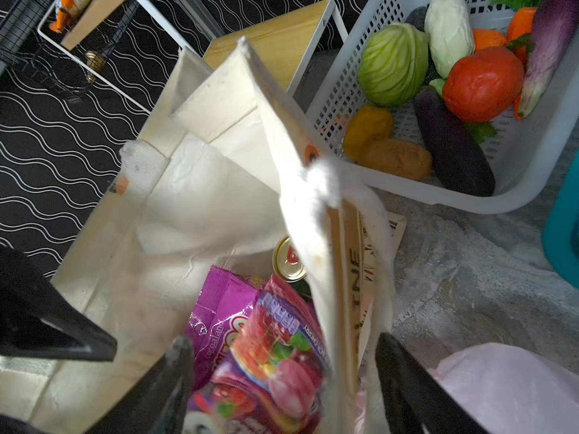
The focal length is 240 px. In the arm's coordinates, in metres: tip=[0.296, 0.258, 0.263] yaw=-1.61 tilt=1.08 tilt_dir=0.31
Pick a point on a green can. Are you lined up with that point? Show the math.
Green can: at (289, 259)
Where the gripper would land if it went straight down: (398, 352)
Error right in the picture ≈ -0.076 m
Error up in the picture ≈ 0.086 m
Picture right, in the arm's axes = (cos(yaw), sin(yaw)) = (cos(-1.61), sin(-1.61)) = (-0.039, -0.999)
Picture up, in the arm's axes = (-sin(yaw), cos(yaw)) = (0.999, -0.039)
Move = error right × picture right + error up × picture up = -0.076 × (-0.039, -0.999) + 0.086 × (0.999, -0.039) = (0.089, 0.073) m
Target = tip + move = (0.296, 0.258) + (0.089, 0.073) = (0.385, 0.331) m
Distance to move = √(0.089² + 0.073²) = 0.115 m
Lined up (within 0.02 m)? 0.115 ≥ 0.02, so no
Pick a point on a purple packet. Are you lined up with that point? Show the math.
Purple packet: at (220, 311)
Where the gripper would land if it went straight down: (398, 352)
Error right in the picture ≈ -0.147 m
Error up in the picture ≈ 0.036 m
Picture right, in the arm's axes = (cos(yaw), sin(yaw)) = (cos(-1.61), sin(-1.61)) = (-0.039, -0.999)
Picture up, in the arm's axes = (-sin(yaw), cos(yaw)) = (0.999, -0.039)
Move = error right × picture right + error up × picture up = -0.147 × (-0.039, -0.999) + 0.036 × (0.999, -0.039) = (0.042, 0.145) m
Target = tip + move = (0.296, 0.258) + (0.042, 0.145) = (0.338, 0.403) m
Distance to move = √(0.042² + 0.145²) = 0.151 m
Lined up (within 0.02 m)? 0.151 ≥ 0.02, so no
